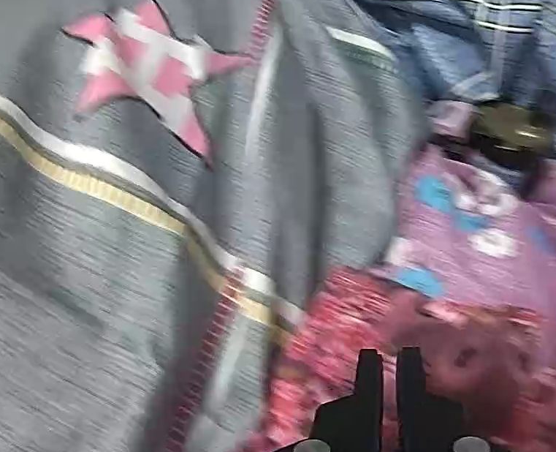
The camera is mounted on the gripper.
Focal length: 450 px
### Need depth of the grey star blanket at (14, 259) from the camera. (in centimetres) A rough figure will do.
Around 17 cm.

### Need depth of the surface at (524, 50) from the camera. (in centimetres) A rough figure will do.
Around 28 cm.

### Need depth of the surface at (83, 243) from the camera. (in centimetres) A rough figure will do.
Around 18 cm.

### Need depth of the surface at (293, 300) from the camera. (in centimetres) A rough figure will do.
Around 21 cm.

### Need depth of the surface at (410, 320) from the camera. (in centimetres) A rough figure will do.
Around 20 cm.

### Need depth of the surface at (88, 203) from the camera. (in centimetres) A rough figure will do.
Around 18 cm.

